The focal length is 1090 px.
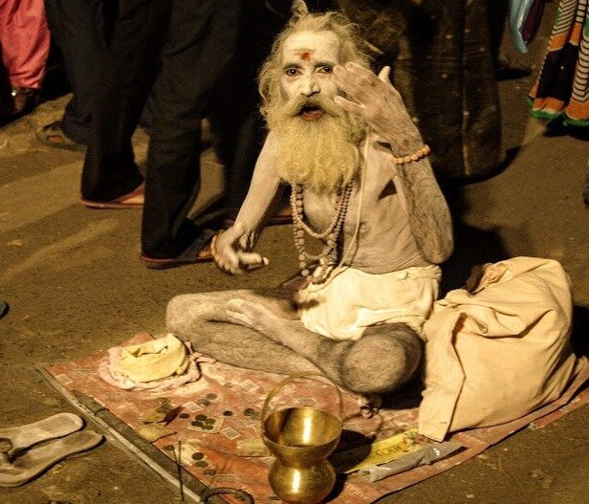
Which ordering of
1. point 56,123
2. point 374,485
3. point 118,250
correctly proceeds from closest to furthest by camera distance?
point 374,485, point 118,250, point 56,123

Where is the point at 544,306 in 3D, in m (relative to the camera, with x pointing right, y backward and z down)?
(0.87, -3.80, 0.19)

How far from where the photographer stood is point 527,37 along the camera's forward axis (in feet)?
18.0

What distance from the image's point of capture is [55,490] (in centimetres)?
355

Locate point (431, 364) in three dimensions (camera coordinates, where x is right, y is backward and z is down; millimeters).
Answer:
(476, -3786, 391)

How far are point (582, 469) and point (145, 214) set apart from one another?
7.60ft

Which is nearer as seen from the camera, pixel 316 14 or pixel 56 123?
pixel 316 14

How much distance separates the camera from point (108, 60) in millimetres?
5272

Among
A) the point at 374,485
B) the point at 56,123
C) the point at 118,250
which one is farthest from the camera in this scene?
the point at 56,123

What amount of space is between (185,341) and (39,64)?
326 cm

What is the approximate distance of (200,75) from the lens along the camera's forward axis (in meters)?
4.61

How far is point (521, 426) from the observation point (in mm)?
3790

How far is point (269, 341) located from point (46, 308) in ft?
3.81

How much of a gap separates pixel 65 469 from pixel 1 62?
4267 millimetres

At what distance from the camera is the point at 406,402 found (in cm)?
394

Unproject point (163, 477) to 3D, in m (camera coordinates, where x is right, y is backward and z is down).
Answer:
(-0.43, -3.57, 0.74)

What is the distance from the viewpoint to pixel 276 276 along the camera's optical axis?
5.01 meters

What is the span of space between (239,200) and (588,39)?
2155 mm

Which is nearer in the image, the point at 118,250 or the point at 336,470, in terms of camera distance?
the point at 336,470

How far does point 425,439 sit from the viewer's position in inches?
147

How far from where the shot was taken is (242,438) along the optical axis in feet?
12.4

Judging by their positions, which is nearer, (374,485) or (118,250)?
(374,485)

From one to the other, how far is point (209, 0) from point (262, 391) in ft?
5.28
